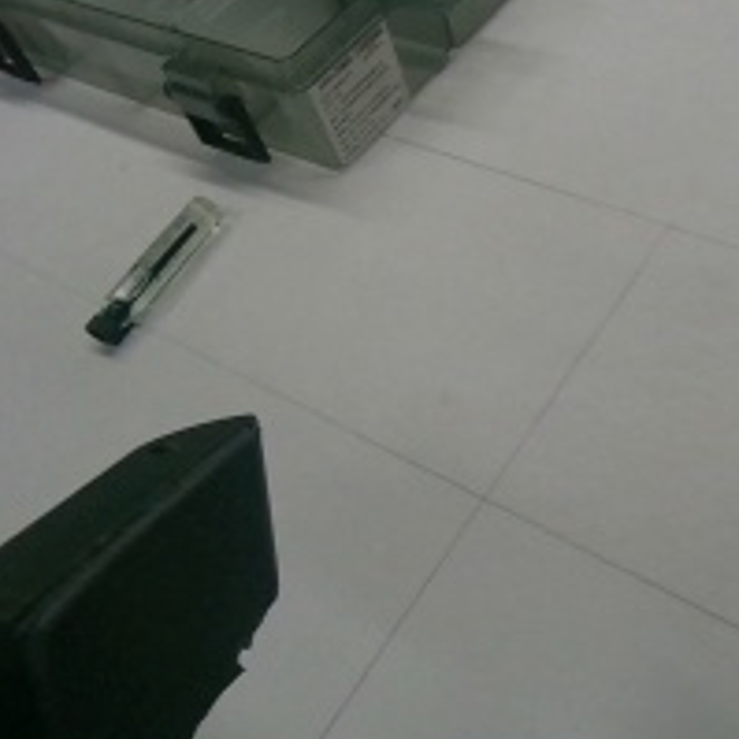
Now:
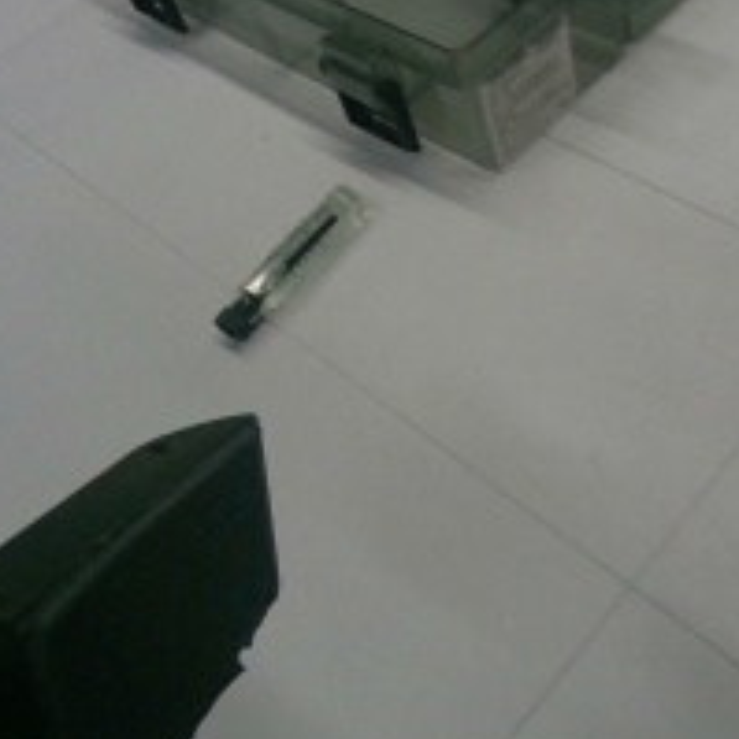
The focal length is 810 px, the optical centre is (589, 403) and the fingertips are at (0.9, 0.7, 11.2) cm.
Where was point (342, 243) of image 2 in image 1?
[203, 249]
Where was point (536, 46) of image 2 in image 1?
[361, 52]
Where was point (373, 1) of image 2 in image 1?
[208, 28]
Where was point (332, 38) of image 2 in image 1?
[171, 64]
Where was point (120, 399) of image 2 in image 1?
[1, 411]
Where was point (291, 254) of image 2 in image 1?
[155, 262]
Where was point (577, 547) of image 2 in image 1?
[435, 475]
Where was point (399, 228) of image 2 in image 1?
[255, 230]
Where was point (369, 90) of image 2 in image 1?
[212, 108]
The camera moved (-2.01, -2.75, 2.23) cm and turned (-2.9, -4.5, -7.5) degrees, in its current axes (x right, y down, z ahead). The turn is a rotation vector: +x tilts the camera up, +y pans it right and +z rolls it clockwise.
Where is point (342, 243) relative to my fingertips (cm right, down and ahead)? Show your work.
In image 1: (203, 249)
Lens distortion: small
Without the rotation = (203, 249) rotated by (2.9, 4.5, 7.5) degrees = (299, 168)
Disparity in y = 168 − 243 = -75 px
Pixels from centre = 168 − 403 = -235 px
Depth = (focal length × move down − pixels from centre × move ahead) ÷ disparity = (810 × (-2.75) − (-235) × 2.23) ÷ (-75) = (-2227.5 − (-524.05)) ÷ (-75) = -1703.45 ÷ (-75) = 22.7 cm
Right of the camera = (x − centre x) × depth ÷ focal length = (342 − 589) × 22.7 ÷ 810 = -6.9 cm
Down from the camera = (y − centre y) × depth ÷ focal length = (243 − 403) × 22.7 ÷ 810 = -4.5 cm
From the fingertips = (right, down, depth) − fingertips = (-6.9, -4.5, 22.7) − (0.9, 0.7, 11.2) = (-7.8, -5.2, 11.5) cm
Is that point where the fingertips would close? no
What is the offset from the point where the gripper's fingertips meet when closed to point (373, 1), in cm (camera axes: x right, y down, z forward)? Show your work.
In image 1: (208, 28)
Lens distortion: small
Without the rotation = (208, 28) rotated by (2.9, 4.5, 7.5) degrees = (328, -53)
Disparity in y = -53 − 1 = -54 px
Pixels from centre = -53 − 403 = -456 px
Depth = (focal length × move down − pixels from centre × move ahead) ÷ disparity = (810 × (-2.75) − (-456) × 2.23) ÷ (-54) = (-2227.5 − (-1016.88)) ÷ (-54) = -1210.62 ÷ (-54) = 22.4 cm
Right of the camera = (x − centre x) × depth ÷ focal length = (373 − 589) × 22.4 ÷ 810 = -6.0 cm
Down from the camera = (y − centre y) × depth ÷ focal length = (1 − 403) × 22.4 ÷ 810 = -11.1 cm
From the fingertips = (right, down, depth) − fingertips = (-6.0, -11.1, 22.4) − (0.9, 0.7, 11.2) = (-6.9, -11.8, 11.2) cm
Is that point where the fingertips would close? no
